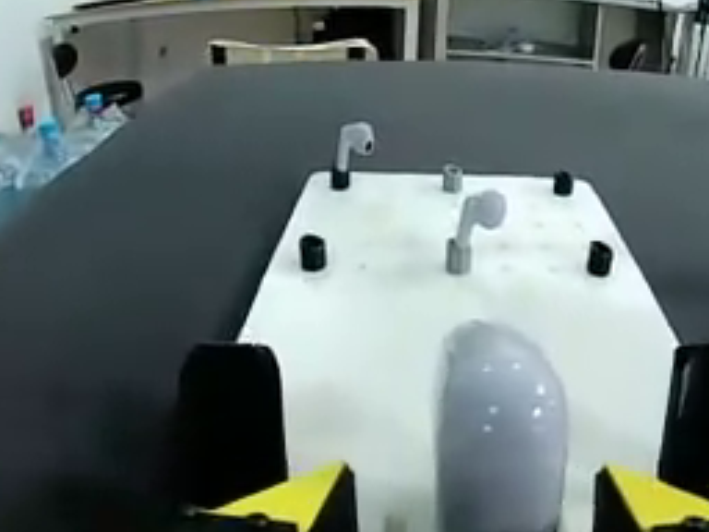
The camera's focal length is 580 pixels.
what depth is the white board at pixel 394,325 at
Give it in cm.

20.9 cm

Find the distance between the surface at 286,378 and the camera. Give it in cm.

18.7 cm

For this image, determine the depth of the pale oval earbud case at pixel 499,447. Give it in cm.

8.9 cm

Which would the camera see as farther away: the surface at 502,18 or the surface at 31,394?

the surface at 502,18

